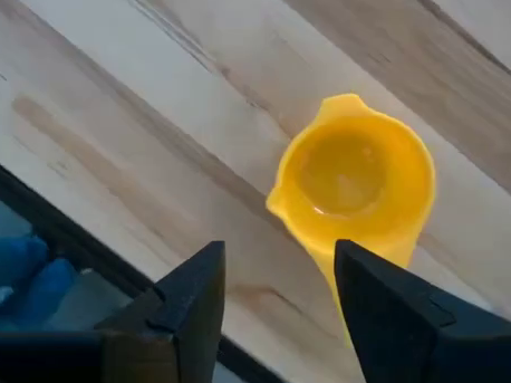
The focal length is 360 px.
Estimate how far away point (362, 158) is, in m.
0.199
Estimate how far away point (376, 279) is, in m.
0.079
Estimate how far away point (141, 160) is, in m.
0.217
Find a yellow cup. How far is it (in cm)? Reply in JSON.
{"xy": [360, 178], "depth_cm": 20.2}
